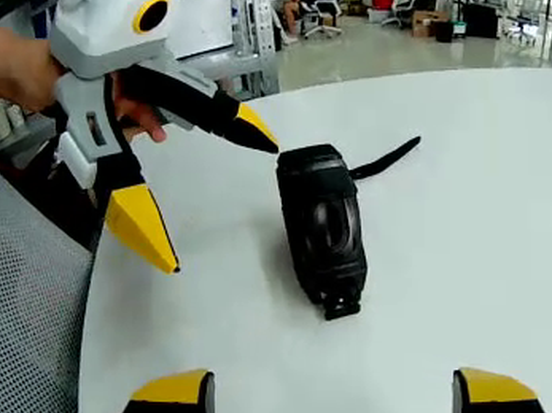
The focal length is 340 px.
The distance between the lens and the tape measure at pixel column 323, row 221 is 19 centimetres.
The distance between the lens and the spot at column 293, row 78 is 296 centimetres.
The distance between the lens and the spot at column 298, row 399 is 17 centimetres.
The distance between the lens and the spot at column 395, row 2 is 428 centimetres.
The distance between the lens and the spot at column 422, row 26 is 387 centimetres.
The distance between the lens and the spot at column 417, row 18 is 392 centimetres.
